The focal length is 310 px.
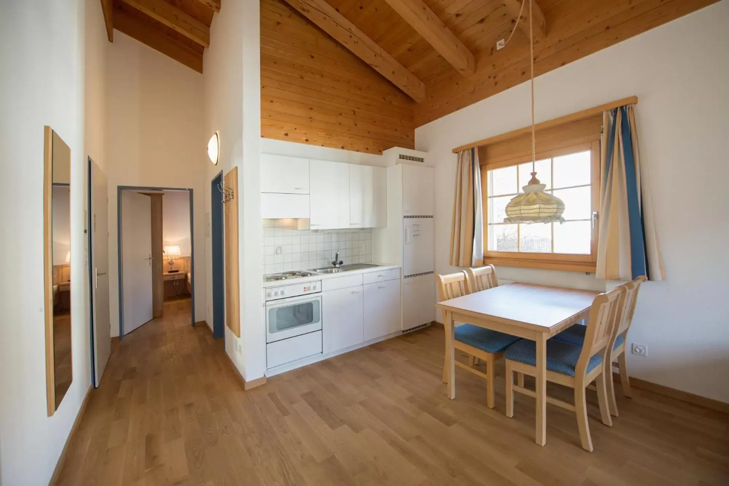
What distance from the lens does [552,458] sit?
70.6 inches

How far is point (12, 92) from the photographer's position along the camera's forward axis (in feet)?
4.31

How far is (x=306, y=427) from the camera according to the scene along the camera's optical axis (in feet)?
7.04

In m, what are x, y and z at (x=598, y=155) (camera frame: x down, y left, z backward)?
(-0.79, -2.12, -2.77)

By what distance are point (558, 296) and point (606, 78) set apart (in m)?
1.94

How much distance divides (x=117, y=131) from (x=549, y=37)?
514 cm

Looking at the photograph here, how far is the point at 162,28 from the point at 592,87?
17.1 ft

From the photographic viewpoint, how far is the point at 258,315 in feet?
8.89

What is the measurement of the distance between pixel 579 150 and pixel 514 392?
2285mm

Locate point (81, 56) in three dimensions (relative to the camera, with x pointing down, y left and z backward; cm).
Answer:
(-146, 221, -239)

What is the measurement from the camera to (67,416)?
200cm

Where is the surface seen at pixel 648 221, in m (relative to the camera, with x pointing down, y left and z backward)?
(-0.17, -2.27, -2.44)

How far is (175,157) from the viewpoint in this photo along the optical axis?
435 centimetres

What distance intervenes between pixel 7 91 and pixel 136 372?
8.88ft

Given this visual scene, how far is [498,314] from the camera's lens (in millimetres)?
2068

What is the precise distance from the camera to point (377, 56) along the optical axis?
13.0ft

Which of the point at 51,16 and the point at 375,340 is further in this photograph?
the point at 375,340

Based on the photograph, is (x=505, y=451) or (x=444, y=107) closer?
(x=505, y=451)

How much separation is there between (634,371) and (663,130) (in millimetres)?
1993

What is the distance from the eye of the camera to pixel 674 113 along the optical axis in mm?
2352

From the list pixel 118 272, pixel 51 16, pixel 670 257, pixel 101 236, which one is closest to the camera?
pixel 51 16

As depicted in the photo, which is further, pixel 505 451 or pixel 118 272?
pixel 118 272

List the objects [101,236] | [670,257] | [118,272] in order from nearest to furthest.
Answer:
[670,257] → [101,236] → [118,272]
